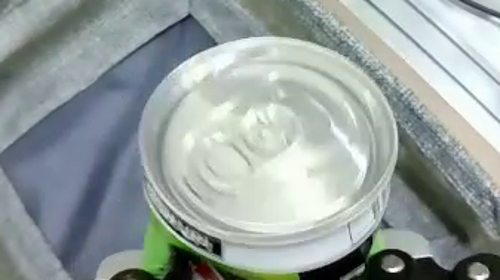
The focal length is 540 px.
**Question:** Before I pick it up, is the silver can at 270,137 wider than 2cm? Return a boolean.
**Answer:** true

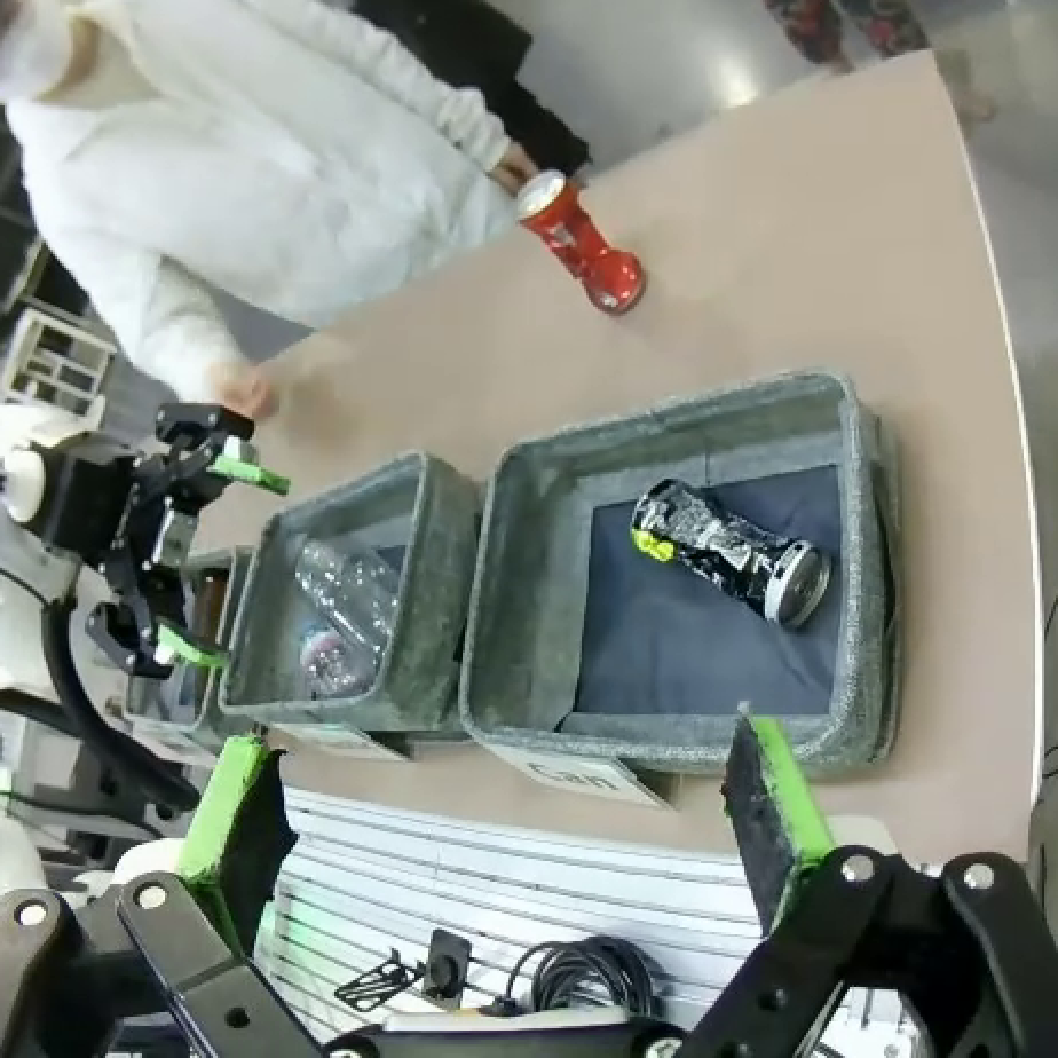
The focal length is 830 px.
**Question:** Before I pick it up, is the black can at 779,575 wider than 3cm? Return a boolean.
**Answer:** true

